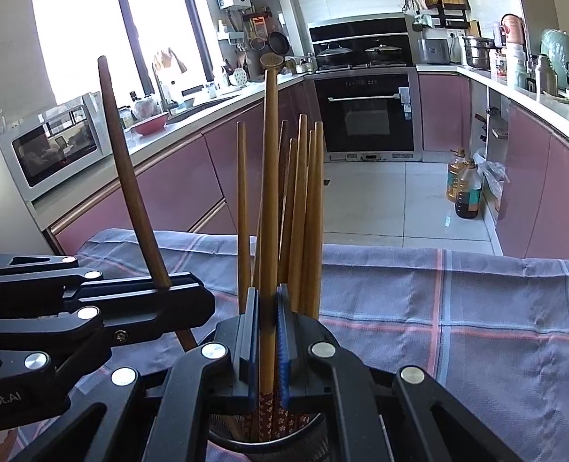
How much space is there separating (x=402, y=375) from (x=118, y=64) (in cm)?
185.9

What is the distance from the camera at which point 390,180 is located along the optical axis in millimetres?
1968

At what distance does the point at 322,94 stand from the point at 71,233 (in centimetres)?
203.5

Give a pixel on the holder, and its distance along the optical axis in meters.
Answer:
[271, 449], 0.100 meters

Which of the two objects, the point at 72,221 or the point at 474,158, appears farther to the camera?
the point at 474,158

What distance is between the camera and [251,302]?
106 mm

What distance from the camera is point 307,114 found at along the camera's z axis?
2202mm

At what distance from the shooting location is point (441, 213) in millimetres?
1531

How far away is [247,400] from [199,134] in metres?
1.128

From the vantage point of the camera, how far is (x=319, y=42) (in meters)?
2.156

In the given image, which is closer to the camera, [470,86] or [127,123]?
[127,123]

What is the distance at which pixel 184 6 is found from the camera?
5.523 ft

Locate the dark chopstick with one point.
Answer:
[127, 173]

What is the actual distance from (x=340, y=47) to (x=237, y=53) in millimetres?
870

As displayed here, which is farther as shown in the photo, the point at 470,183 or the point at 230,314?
the point at 470,183

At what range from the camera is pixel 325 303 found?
0.284m

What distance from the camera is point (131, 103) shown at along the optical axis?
128.4 centimetres

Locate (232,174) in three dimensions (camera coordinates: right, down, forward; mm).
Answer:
(-236, -260, 1295)

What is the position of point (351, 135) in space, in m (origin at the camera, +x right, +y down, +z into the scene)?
(0.554, -0.767, 2.216)

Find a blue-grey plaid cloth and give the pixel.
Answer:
[474, 323]
